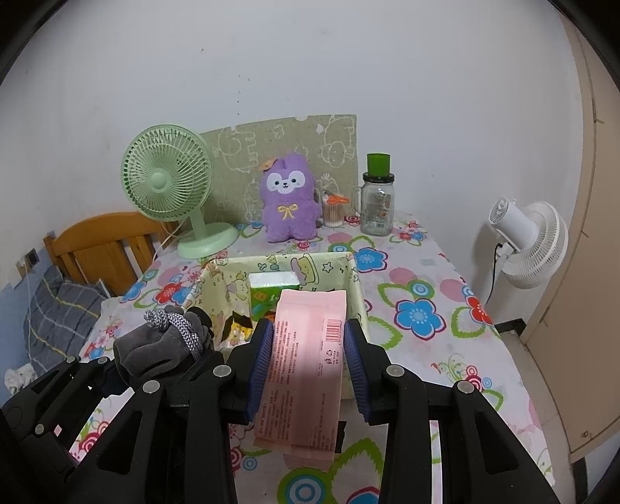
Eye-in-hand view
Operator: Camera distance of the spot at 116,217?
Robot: 0.623 metres
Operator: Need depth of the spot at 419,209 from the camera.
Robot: 0.646 metres
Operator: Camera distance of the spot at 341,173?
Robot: 0.604 metres
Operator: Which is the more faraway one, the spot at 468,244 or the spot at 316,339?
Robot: the spot at 468,244
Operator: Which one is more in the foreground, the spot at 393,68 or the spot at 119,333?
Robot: the spot at 119,333
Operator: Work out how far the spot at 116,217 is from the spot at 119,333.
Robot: 0.527 metres
